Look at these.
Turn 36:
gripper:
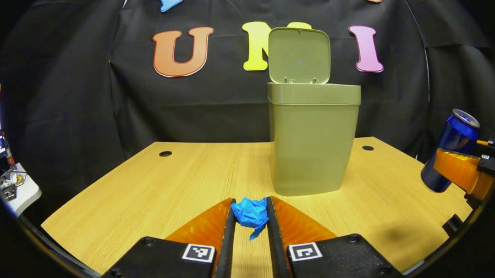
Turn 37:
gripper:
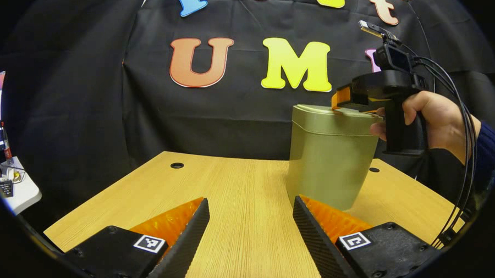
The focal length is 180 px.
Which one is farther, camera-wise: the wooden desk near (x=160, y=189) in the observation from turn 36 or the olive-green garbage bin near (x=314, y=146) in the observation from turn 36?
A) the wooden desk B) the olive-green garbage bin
A)
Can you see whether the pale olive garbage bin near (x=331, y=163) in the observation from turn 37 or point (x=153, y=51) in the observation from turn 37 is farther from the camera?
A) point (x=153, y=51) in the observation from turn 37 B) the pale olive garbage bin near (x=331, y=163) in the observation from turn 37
A)
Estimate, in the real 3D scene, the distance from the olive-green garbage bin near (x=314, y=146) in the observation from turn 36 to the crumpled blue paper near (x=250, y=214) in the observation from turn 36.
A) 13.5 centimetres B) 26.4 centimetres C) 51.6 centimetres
B)
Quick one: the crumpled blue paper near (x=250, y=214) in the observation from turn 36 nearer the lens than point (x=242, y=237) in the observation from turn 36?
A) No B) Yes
B)
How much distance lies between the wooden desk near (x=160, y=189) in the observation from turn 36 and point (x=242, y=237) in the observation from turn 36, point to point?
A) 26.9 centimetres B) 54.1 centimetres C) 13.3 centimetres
A)
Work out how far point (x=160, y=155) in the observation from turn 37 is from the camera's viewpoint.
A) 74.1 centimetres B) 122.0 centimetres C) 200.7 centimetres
A)
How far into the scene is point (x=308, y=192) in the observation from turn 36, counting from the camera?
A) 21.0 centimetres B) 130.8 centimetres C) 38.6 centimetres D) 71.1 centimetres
C)
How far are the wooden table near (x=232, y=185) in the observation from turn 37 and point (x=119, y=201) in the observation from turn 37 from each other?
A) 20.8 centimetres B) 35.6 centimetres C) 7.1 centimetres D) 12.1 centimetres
B)
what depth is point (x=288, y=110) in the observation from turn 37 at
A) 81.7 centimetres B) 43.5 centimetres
A)
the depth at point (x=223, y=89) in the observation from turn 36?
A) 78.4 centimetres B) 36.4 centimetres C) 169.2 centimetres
A)
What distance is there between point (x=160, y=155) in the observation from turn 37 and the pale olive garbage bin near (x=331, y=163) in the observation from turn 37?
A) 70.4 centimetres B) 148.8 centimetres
A)
